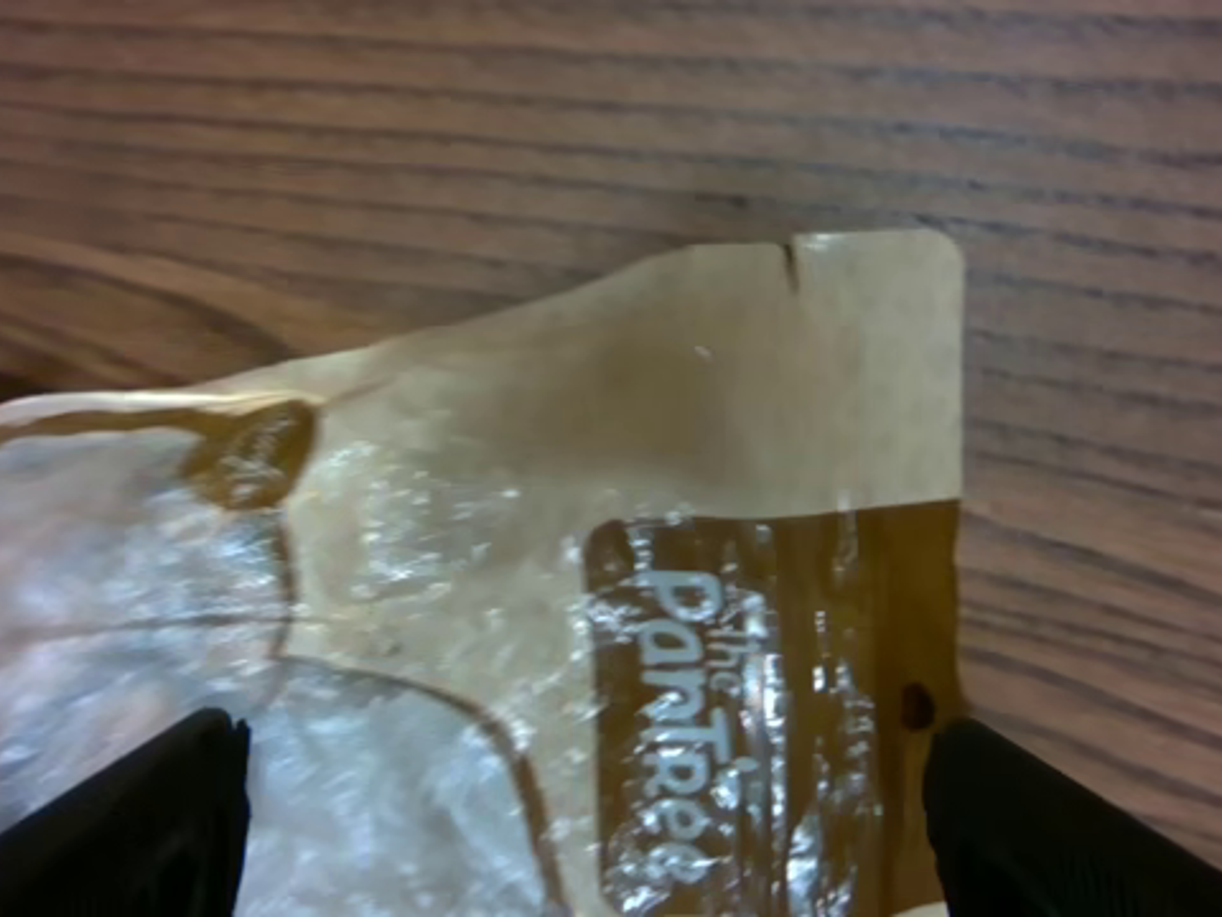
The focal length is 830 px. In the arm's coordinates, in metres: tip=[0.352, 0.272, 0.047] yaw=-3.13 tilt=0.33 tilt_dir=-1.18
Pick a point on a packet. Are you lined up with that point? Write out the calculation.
Packet: pixel (530, 546)
Spot straight below the gripper: (637, 639)
Gap right in the image: about -0.017 m
Gap up in the image: about 0.015 m
Image right, in the arm's axes = (cos(yaw), sin(yaw)) = (cos(-3.13), sin(-3.13)) = (-1.000, -0.012)
Image up, in the arm's axes = (-sin(yaw), cos(yaw)) = (0.012, -1.000)
Move = gap right * image right + gap up * image up = -0.017 * (-1.000, -0.012) + 0.015 * (0.012, -1.000) = (0.017, -0.015) m
New position = tip + move = (0.352, 0.272) + (0.017, -0.015) = (0.369, 0.257) m
Distance to move = sqrt(0.017^2 + (-0.015)^2) = 0.023 m
Lined up (within 0.02 m)? 0.023 >= 0.02, so no
